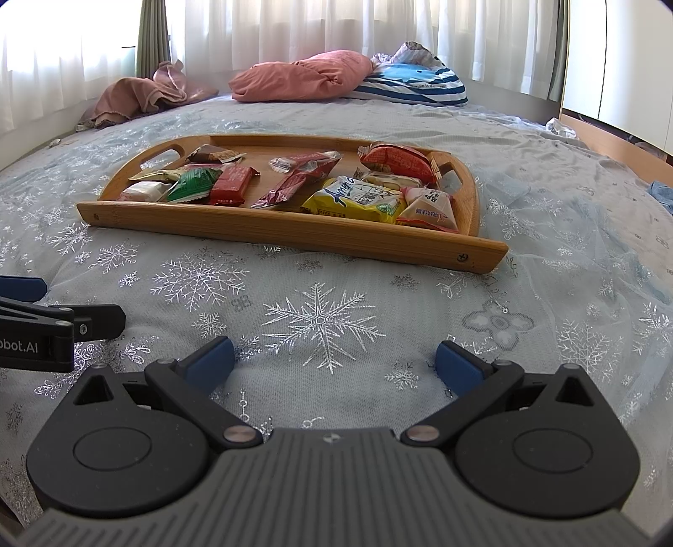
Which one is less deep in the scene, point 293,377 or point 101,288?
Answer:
point 293,377
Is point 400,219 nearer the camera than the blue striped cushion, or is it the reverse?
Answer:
point 400,219
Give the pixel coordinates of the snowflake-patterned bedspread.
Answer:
567,294
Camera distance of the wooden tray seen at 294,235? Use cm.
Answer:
21.0
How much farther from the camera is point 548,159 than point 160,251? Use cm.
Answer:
33.3
